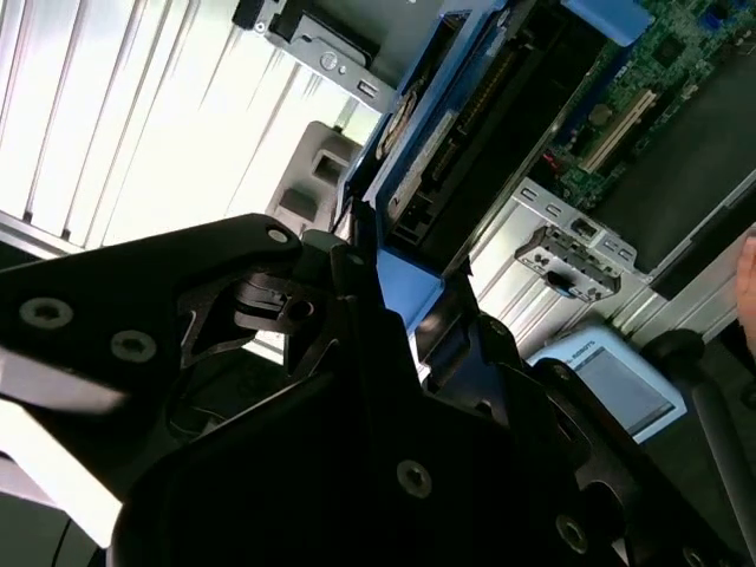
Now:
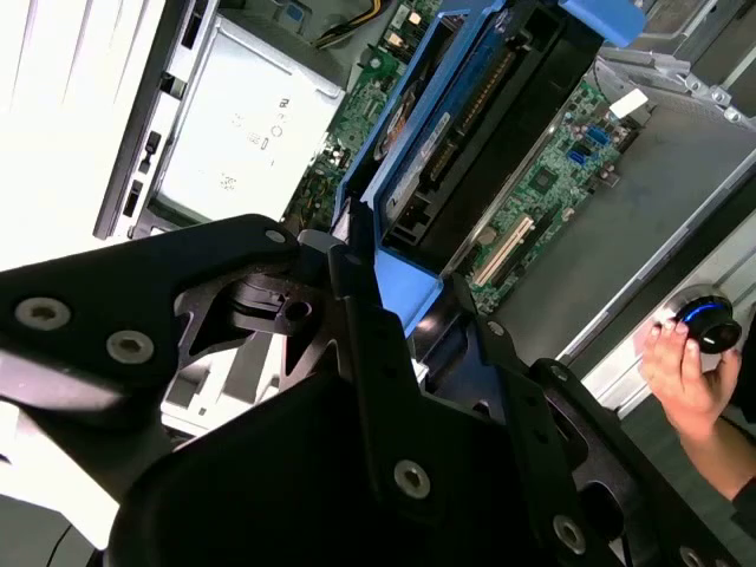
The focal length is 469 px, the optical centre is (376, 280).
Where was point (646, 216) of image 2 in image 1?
out of view
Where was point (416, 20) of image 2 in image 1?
out of view
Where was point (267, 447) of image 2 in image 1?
on the gripper
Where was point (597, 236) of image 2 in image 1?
[735, 102]
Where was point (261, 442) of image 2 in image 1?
on the gripper
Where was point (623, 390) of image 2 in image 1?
[712, 310]
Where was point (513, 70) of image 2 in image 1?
moved
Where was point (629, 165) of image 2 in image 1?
out of view
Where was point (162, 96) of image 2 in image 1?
out of view
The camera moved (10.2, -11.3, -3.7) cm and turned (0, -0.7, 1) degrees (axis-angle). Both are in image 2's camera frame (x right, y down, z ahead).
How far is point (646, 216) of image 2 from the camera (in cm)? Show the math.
Match in image 1: out of view, so can't triangulate
Depth ≈ 36.6 cm
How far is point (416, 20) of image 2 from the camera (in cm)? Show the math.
Match in image 1: out of view, so can't triangulate
Depth ≈ 36.0 cm
